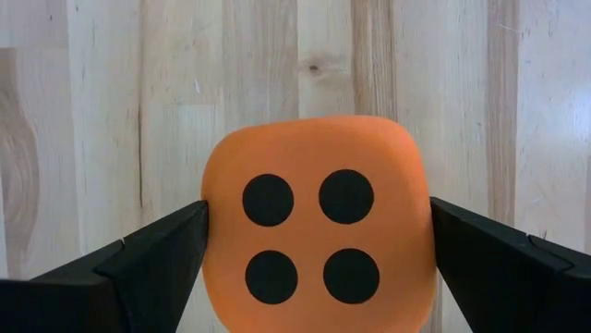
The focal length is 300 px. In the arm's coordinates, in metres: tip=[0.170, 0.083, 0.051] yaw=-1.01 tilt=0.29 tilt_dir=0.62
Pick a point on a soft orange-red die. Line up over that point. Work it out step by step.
Soft orange-red die: at (319, 262)
Spot straight below the gripper: (323, 215)
Offset right in the image: about -0.003 m
Offset up in the image: about -0.010 m
Image right, in the arm's axes = (cos(yaw), sin(yaw)) = (cos(-1.01), sin(-1.01)) = (0.532, -0.847)
Image up, in the arm's axes = (-sin(yaw), cos(yaw)) = (0.847, 0.532)
Move = offset right * image right + offset up * image up = -0.003 * (0.532, -0.847) + (-0.010) * (0.847, 0.532) = (-0.010, -0.003) m
Goal = tip + move = (0.170, 0.083) + (-0.010, -0.003) = (0.160, 0.080) m
Distance to move = sqrt((-0.010)^2 + (-0.003)^2) = 0.010 m
Lined up before the move (within 0.02 m)? 0.010 < 0.02, so yes
